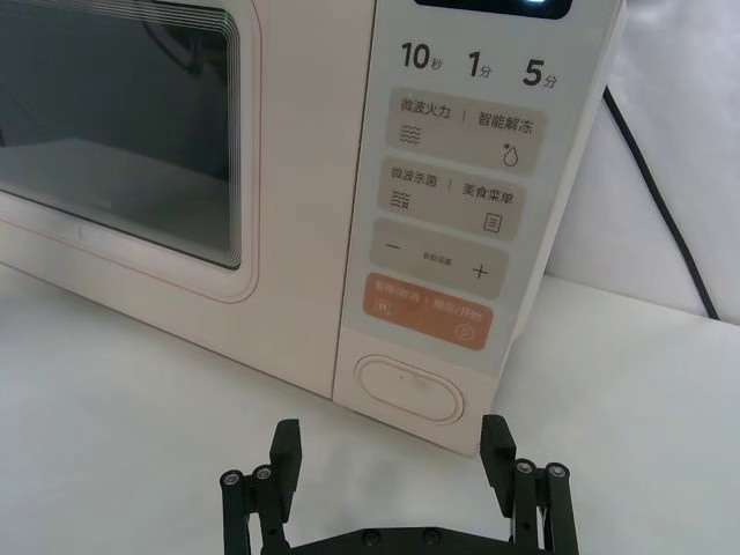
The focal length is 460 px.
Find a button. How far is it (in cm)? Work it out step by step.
Pixel: (397, 384)
Opposite edges: (356, 368), (461, 409)
Size in pixels = sqrt((461 - 356)^2 + (409 - 368)^2) = 113 px
True size: about 5.6 cm
Depth = focal length * true size / size in pixels = 460 * 5.6 / 113 = 22.8 cm
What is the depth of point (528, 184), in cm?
16.7
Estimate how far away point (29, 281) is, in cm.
35.4
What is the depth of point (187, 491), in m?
0.209
